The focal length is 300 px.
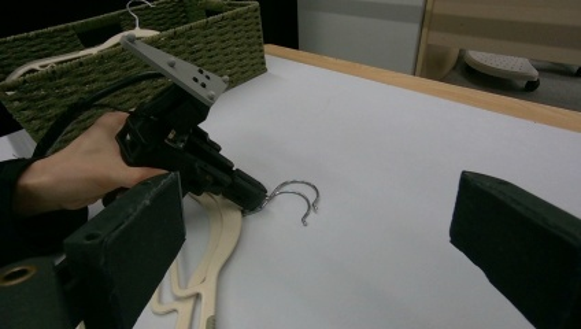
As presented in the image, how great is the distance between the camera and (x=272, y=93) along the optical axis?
0.497 metres

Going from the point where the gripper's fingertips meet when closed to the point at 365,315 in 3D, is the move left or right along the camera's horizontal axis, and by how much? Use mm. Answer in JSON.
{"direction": "right", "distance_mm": 45}

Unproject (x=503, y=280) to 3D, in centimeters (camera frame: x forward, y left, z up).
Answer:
(7.7, -5.5, -3.0)

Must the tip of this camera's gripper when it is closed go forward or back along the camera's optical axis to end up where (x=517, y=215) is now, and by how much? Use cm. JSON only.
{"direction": "back", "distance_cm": 4.1}

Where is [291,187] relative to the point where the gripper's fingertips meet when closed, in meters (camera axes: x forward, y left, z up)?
(0.209, 0.007, -0.018)

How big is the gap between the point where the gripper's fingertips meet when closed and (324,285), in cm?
14.9

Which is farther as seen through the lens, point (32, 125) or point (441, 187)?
point (32, 125)

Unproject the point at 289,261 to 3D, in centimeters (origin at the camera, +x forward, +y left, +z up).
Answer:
(25.2, 0.0, -8.2)

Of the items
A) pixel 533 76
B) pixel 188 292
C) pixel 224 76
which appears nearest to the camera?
pixel 188 292

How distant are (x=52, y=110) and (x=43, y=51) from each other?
26.1 cm

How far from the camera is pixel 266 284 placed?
23.7cm

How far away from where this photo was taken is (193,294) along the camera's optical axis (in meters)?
0.235

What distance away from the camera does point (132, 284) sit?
0.066 metres

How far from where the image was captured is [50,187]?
0.244 m

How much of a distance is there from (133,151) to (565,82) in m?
2.097

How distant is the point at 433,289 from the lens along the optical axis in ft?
0.721

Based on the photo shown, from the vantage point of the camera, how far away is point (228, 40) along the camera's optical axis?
1.597 feet

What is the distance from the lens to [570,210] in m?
0.260

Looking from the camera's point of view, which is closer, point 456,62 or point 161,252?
point 161,252

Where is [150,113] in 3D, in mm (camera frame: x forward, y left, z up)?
(230, 109, 40)

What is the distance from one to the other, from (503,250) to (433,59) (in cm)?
169.2

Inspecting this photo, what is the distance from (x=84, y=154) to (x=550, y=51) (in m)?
1.496

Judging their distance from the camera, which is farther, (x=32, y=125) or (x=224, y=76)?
(x=224, y=76)

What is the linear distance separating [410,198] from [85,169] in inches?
11.51

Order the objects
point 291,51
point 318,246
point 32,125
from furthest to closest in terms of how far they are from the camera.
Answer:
point 291,51
point 32,125
point 318,246

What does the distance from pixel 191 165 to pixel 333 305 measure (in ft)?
0.516

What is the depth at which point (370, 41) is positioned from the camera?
151.7cm
